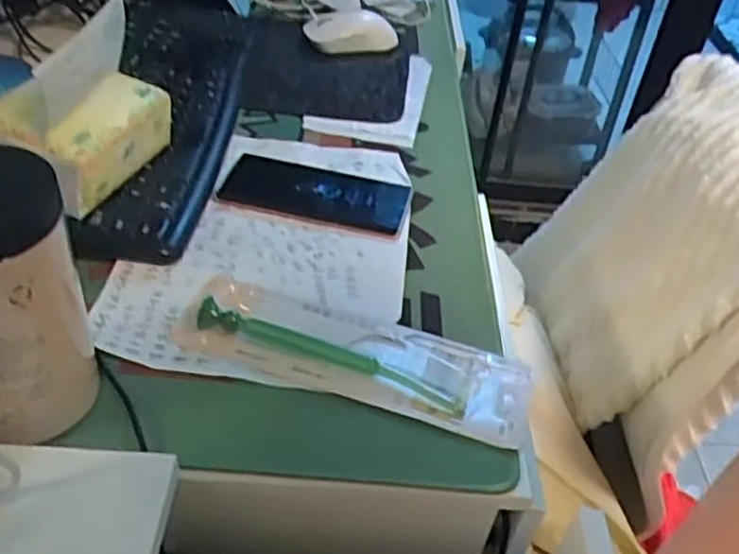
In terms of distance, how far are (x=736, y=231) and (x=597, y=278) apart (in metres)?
0.177

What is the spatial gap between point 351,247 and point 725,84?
0.393m

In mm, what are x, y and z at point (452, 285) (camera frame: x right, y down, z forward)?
(63, 6, 553)

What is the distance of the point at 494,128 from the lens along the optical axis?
1.910 metres

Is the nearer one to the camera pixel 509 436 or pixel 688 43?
pixel 509 436

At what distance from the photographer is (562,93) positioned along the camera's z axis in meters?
1.974

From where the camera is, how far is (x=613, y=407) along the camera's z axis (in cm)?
67.7

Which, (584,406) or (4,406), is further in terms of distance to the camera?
(584,406)

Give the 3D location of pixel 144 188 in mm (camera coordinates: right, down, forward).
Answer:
(-178, -70, 570)

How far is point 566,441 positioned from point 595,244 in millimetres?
199

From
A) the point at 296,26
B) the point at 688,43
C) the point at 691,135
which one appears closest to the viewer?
the point at 691,135

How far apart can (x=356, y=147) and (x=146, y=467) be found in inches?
15.63

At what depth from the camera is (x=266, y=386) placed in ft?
1.500

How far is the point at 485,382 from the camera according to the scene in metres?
0.471

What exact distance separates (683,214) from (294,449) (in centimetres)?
39.8

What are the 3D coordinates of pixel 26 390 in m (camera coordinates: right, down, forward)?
(-0.179, 0.059, 0.377)

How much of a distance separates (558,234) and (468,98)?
3.484 feet

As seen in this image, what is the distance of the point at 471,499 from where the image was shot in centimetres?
41.3

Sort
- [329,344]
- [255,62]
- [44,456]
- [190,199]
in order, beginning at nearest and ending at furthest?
[44,456]
[329,344]
[190,199]
[255,62]

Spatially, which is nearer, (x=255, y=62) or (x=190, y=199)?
(x=190, y=199)

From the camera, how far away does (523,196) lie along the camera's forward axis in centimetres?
188.2

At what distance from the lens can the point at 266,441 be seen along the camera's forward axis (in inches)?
16.65

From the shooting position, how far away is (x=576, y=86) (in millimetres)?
2003
